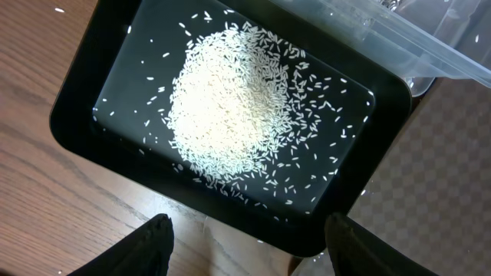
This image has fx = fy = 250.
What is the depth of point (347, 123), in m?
0.259
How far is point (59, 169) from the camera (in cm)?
25.5
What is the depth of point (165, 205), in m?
0.268
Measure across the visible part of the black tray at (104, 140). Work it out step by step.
Physical size ≈ 27.8 cm
Edges: (84, 36), (372, 171)
Size in pixels = √((372 − 84)² + (171 − 36)²) = 318 px
